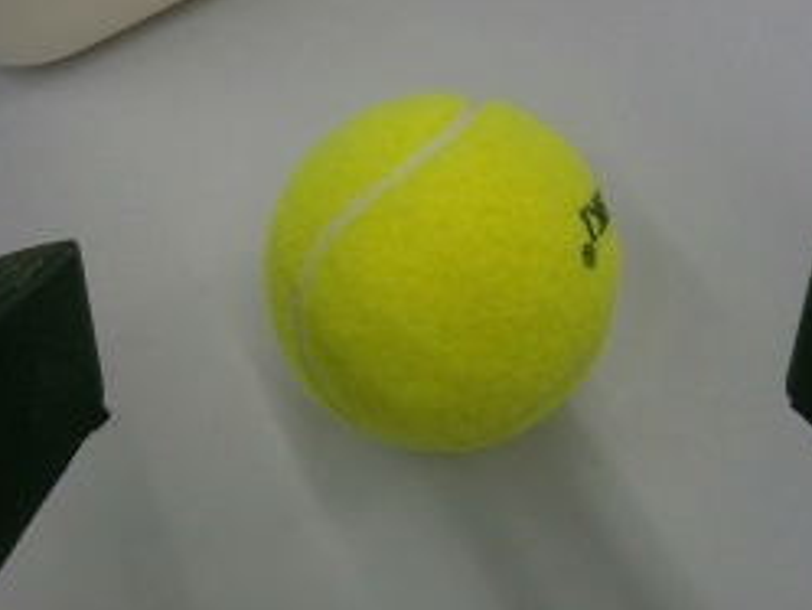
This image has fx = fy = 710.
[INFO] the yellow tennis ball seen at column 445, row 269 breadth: 6.1 cm
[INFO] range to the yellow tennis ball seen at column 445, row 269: 10.8 cm
